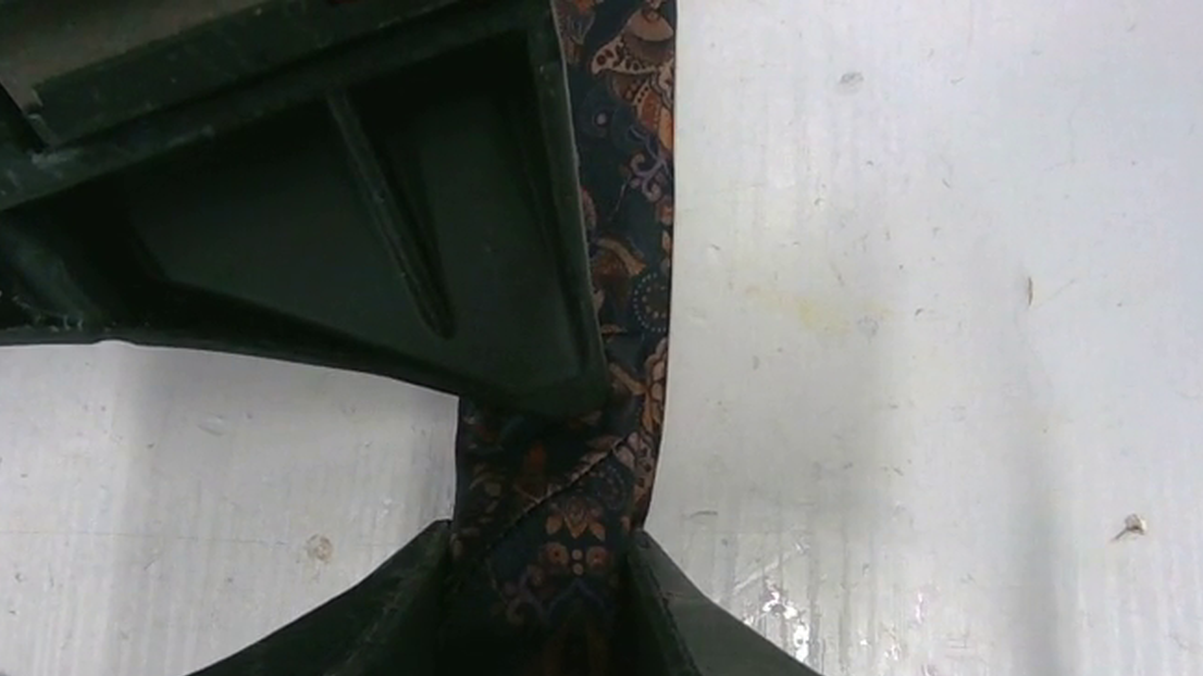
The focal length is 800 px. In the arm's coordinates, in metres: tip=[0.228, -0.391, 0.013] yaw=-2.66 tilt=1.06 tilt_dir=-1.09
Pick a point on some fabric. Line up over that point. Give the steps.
Fabric: at (535, 671)
Going straight down, the gripper lands at: (540, 545)
Error right in the image ≈ 0.001 m
Error up in the image ≈ -0.021 m
Image right, in the arm's axes = (cos(yaw), sin(yaw)) = (cos(-2.66), sin(-2.66)) = (-0.886, -0.463)
Image up, in the arm's axes = (-sin(yaw), cos(yaw)) = (0.463, -0.886)
Move = error right × image right + error up × image up = 0.001 × (-0.886, -0.463) + (-0.021) × (0.463, -0.886) = (-0.011, 0.018) m
Target = tip + move = (0.228, -0.391) + (-0.011, 0.018) = (0.217, -0.373) m
Length of the move = √((-0.011)² + 0.018²) = 0.021 m
Lined up before moving (within 0.02 m)? 0.021 ≥ 0.02, so no
